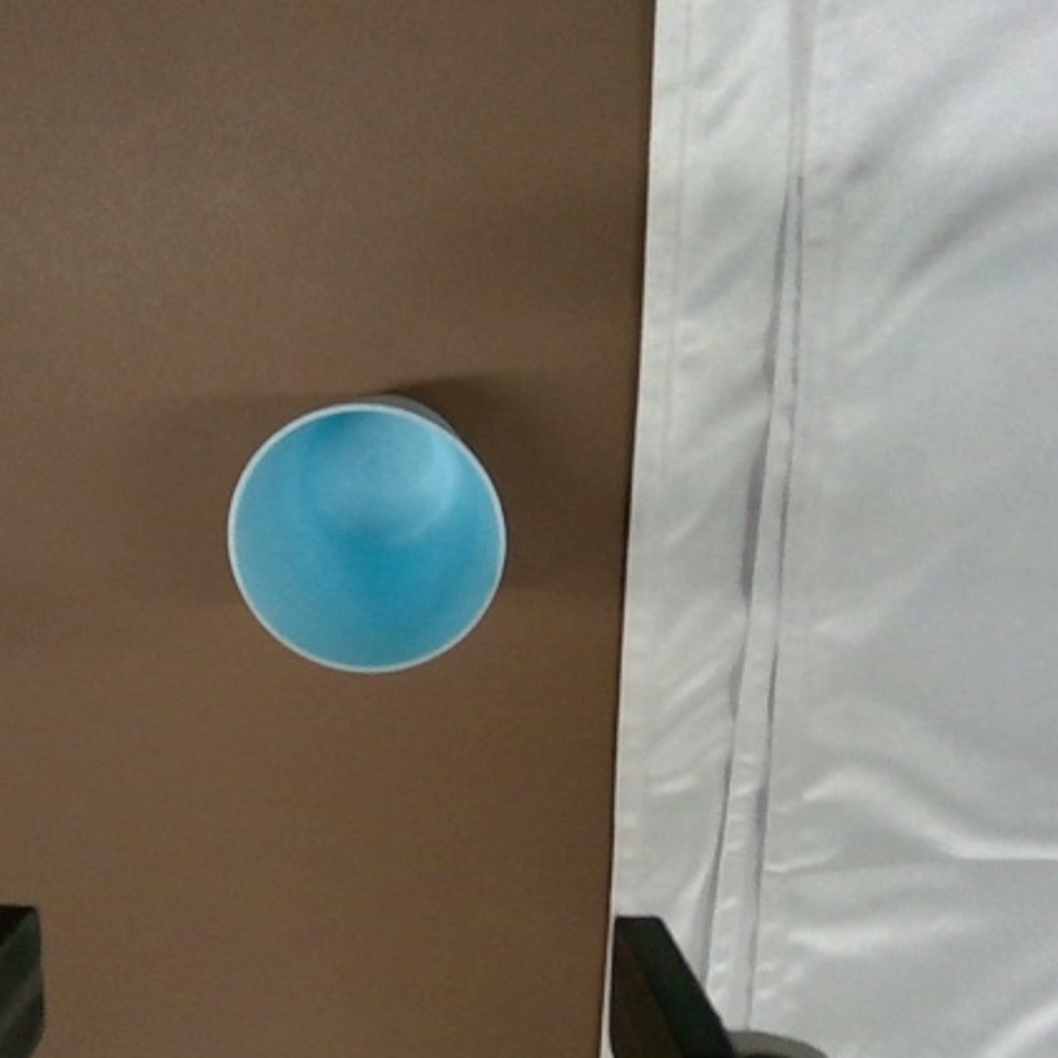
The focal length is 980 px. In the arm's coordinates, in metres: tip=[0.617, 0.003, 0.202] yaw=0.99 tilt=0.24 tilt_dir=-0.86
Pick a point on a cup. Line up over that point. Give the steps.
Cup: at (364, 535)
Going straight down, the gripper lands at: (380, 675)
Offset right in the image ≈ -0.011 m
Offset up in the image ≈ 0.020 m
Image right, in the arm's axes = (cos(yaw), sin(yaw)) = (cos(0.99), sin(0.99)) = (0.549, 0.836)
Image up, in the arm's axes = (-sin(yaw), cos(yaw)) = (-0.836, 0.549)
Move = offset right × image right + offset up × image up = -0.011 × (0.549, 0.836) + 0.020 × (-0.836, 0.549) = (-0.023, 0.002) m
New position = tip + move = (0.617, 0.003) + (-0.023, 0.002) = (0.594, 0.005) m
Length of the move = √((-0.023)² + 0.002²) = 0.023 m
Already lined up (within 0.02 m)? 0.023 ≥ 0.02, so no
